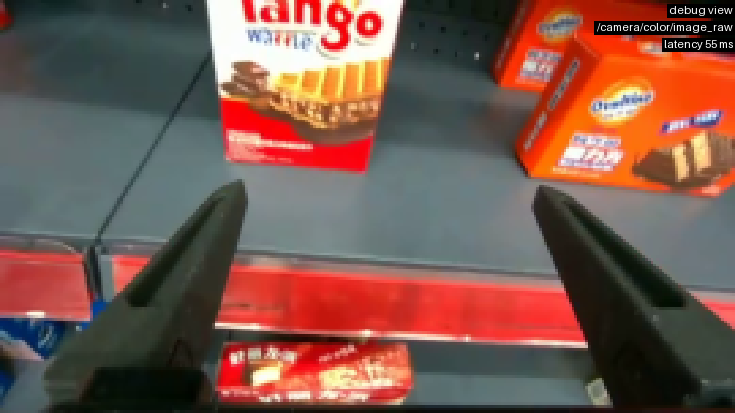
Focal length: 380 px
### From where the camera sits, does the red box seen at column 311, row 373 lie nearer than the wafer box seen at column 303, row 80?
No.

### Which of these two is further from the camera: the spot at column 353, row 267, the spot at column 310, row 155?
The spot at column 310, row 155.

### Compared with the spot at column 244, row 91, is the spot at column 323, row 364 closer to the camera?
No.

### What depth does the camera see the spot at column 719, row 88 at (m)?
Roughly 0.253 metres.

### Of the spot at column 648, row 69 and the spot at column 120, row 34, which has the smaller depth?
The spot at column 648, row 69.

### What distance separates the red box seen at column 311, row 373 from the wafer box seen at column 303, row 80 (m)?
Roughly 0.390 metres.

